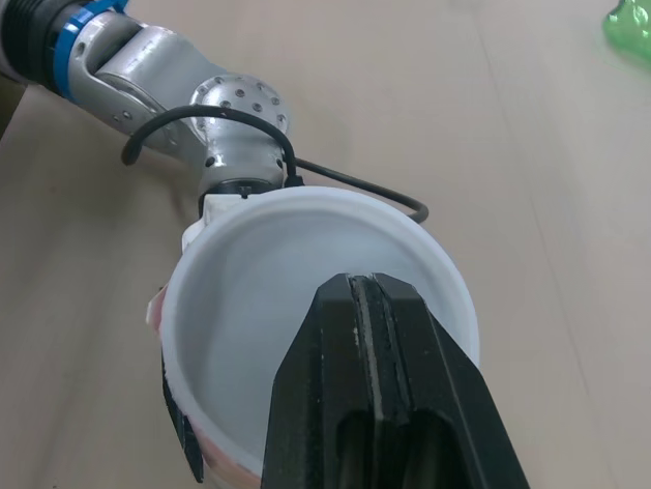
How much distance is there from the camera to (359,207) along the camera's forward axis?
0.331 ft

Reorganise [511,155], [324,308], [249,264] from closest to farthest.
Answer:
1. [324,308]
2. [249,264]
3. [511,155]

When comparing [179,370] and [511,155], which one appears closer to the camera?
[179,370]

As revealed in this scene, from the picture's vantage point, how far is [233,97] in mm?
219

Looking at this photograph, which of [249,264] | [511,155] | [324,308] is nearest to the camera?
[324,308]

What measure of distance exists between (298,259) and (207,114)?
0.137 metres

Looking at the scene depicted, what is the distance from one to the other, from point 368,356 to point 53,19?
25.4cm

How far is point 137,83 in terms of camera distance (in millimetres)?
210

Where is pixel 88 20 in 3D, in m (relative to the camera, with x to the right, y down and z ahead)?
(-0.126, -0.119, 0.214)

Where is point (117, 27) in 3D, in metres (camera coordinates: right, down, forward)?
(-0.113, -0.118, 0.219)

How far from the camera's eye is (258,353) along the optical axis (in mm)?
95

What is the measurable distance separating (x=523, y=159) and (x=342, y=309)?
33.6 centimetres

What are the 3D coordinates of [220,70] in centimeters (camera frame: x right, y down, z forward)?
(-6.2, -10.3, 24.0)

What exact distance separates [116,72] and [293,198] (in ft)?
0.550

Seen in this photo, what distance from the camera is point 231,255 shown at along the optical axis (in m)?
0.096

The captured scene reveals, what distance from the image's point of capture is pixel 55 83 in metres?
0.229

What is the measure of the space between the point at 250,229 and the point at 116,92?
0.548 feet

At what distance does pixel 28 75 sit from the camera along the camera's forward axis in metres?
0.235

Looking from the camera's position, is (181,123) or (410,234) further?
(181,123)

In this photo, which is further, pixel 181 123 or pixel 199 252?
pixel 181 123

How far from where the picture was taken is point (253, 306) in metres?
0.099

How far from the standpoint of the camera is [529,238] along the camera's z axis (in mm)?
313

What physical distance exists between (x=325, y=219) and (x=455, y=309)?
38 mm
